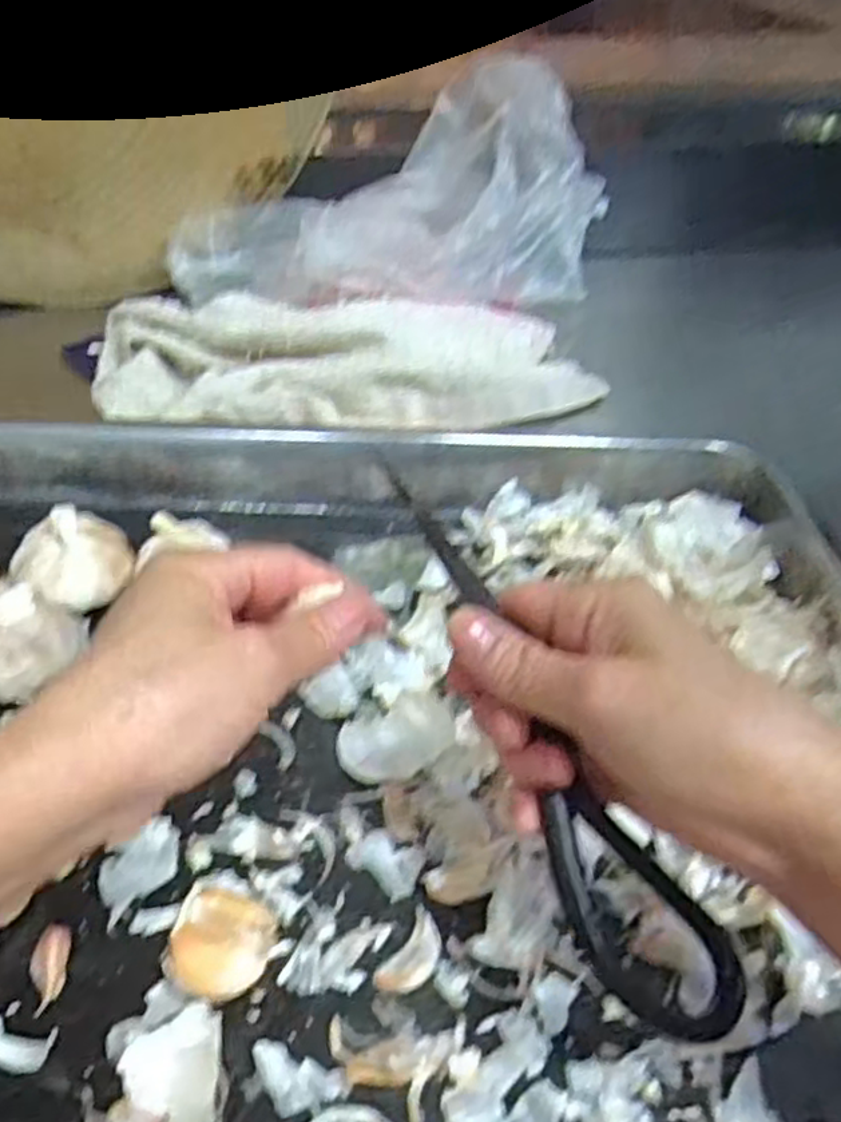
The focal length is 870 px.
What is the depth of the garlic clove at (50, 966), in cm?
31.5
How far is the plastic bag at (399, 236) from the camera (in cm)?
65.2
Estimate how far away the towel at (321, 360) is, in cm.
59.9
